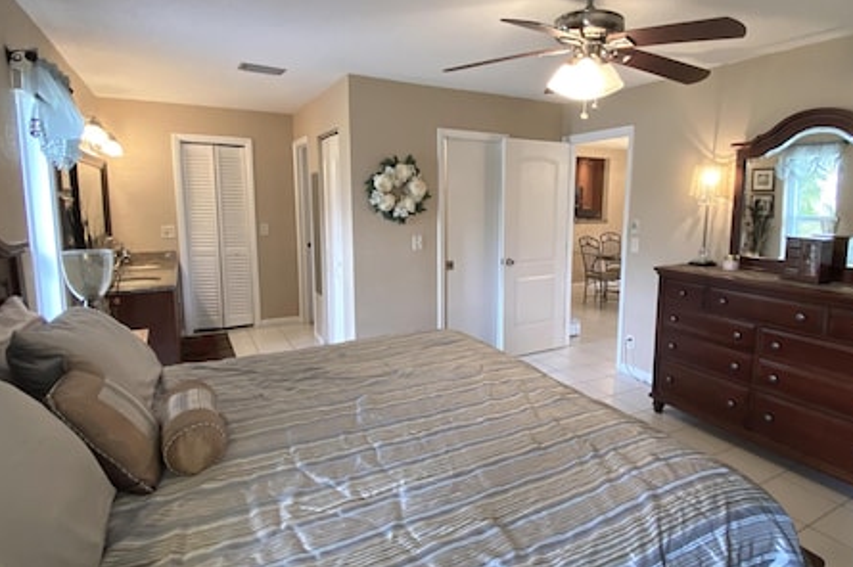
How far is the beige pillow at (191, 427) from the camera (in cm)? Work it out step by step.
Opposite edges: (193, 379), (193, 475)
Actual span ≈ 27.0 cm
Span in pixels = 475 − 379 = 96 px
Focal length ≈ 510 px
Distance from the camera = focal length × actual span / span in pixels = 510 × 27.0 / 96 = 143.4 cm
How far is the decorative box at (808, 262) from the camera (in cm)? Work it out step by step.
Opposite edges: (783, 258), (832, 258)
Actual span ≈ 27.2 cm
Span in pixels = 832 − 783 = 49 px
Distance from the camera = focal length × actual span / span in pixels = 510 × 27.2 / 49 = 283.1 cm
